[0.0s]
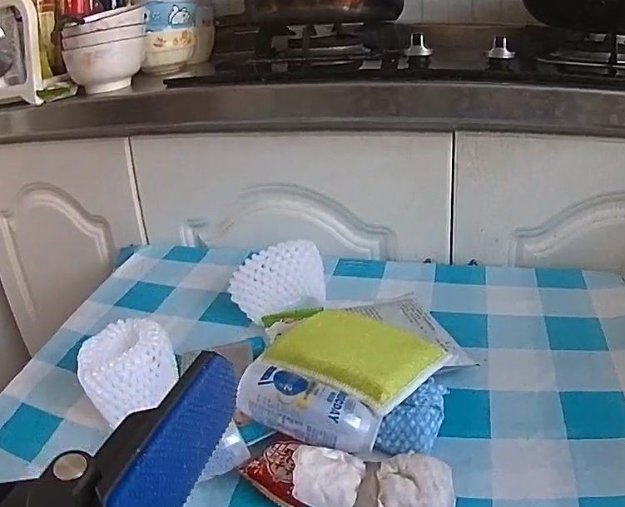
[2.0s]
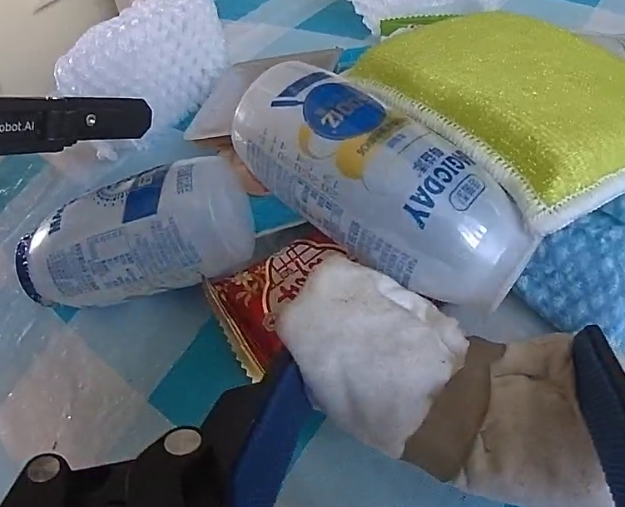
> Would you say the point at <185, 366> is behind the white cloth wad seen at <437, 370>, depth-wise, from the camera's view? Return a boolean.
true
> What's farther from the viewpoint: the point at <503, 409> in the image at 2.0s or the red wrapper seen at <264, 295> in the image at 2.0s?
red wrapper seen at <264, 295> in the image at 2.0s
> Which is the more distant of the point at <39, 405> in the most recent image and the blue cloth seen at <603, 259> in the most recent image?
point at <39, 405> in the most recent image
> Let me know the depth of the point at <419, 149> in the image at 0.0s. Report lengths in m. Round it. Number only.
0.53
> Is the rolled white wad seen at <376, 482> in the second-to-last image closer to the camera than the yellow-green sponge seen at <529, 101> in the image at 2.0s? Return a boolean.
false
